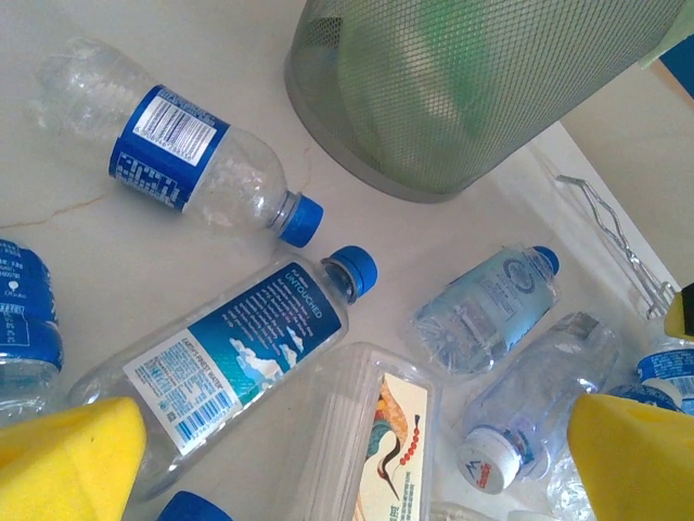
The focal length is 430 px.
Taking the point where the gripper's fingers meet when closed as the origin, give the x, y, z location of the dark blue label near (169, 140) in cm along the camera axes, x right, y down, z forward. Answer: [-9.0, -9.4, 11.8]
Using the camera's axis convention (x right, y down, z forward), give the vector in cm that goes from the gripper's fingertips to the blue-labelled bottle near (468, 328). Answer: [7.1, 0.6, 16.1]
